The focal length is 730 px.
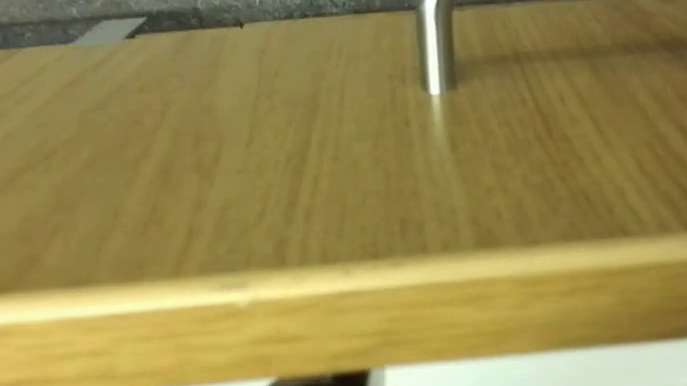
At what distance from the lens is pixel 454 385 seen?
274mm

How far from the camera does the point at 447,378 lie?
27.2 cm

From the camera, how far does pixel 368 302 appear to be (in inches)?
4.41

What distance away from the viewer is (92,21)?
3.041ft

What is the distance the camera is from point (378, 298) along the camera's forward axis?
0.112 metres

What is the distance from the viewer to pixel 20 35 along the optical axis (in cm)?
87.0

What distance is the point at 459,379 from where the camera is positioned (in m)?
0.272

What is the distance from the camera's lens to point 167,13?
93.6cm
